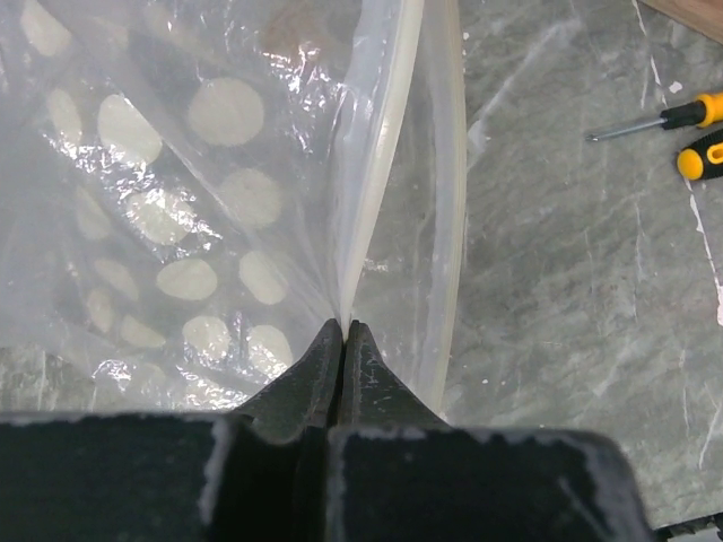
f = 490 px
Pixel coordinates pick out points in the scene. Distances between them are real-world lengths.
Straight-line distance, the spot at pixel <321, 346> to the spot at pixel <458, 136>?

The distance is about 21.3 cm.

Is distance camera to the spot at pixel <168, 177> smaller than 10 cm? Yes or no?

no

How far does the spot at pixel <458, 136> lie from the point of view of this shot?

Its depth is about 29.3 cm.

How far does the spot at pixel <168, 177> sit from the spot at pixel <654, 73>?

They're about 29.5 cm apart.

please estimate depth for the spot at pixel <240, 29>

It's roughly 28.0 cm from the lens.

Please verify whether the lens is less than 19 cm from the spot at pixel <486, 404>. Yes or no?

no

